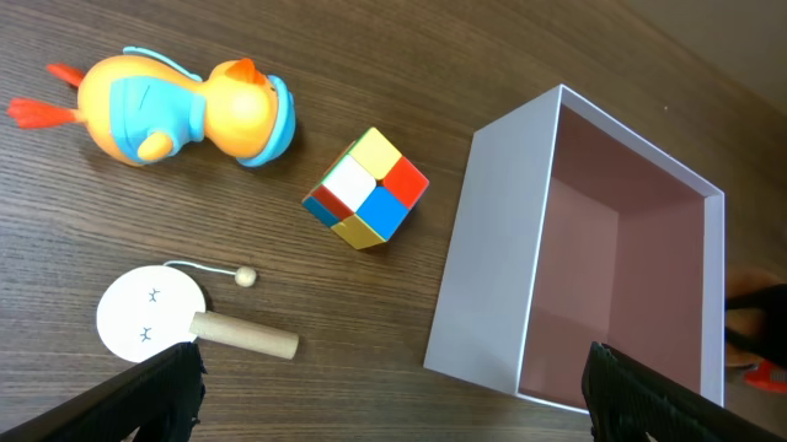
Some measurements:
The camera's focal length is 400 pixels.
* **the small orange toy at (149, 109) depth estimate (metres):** 0.186
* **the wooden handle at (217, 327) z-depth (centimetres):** 21.5
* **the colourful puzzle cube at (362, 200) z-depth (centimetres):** 22.7
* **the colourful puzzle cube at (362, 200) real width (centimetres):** 5.1
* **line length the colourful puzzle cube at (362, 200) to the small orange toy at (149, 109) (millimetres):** 113
